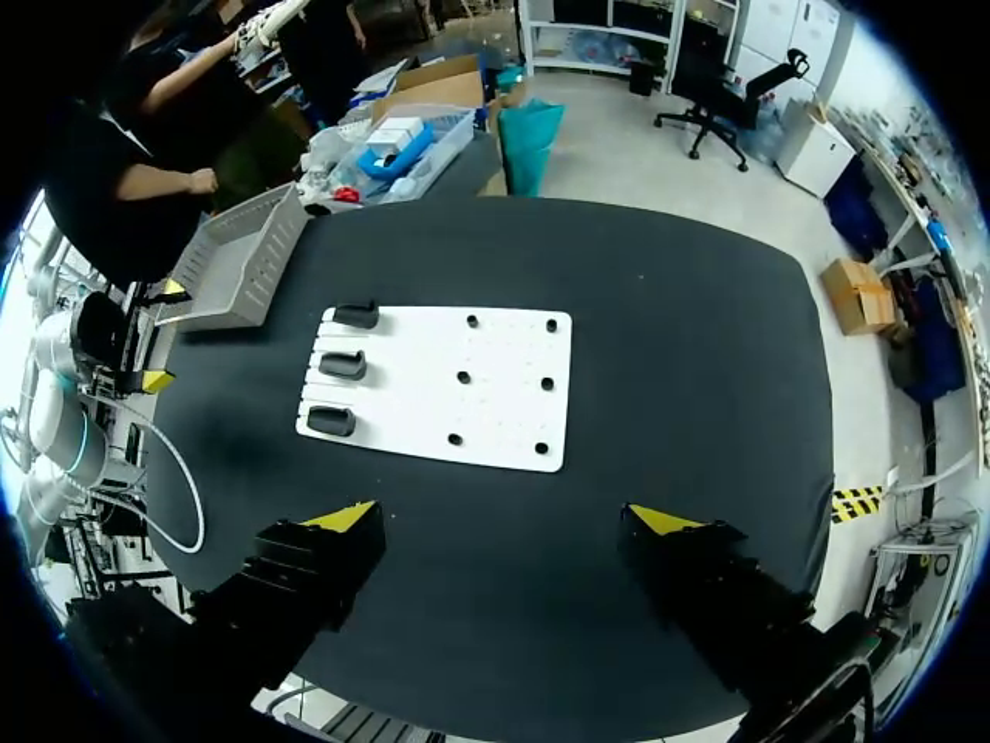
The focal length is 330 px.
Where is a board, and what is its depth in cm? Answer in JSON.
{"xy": [495, 373], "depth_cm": 31.7}
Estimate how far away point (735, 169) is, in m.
1.31
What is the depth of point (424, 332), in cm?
33.7
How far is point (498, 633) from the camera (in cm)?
25.8
